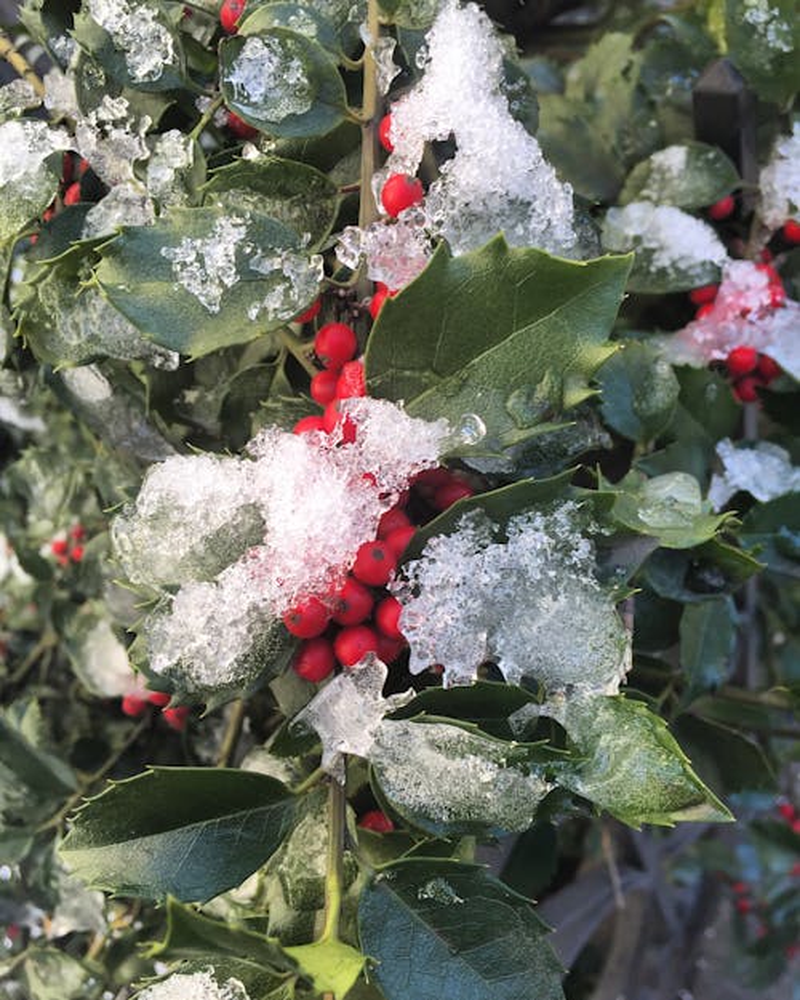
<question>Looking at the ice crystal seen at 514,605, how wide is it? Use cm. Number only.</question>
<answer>4.2</answer>
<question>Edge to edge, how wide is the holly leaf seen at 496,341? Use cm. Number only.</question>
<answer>3.4</answer>
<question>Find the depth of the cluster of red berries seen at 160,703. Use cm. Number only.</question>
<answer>36.5</answer>
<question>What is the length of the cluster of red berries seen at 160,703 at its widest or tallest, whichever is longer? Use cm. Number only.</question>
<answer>1.8</answer>
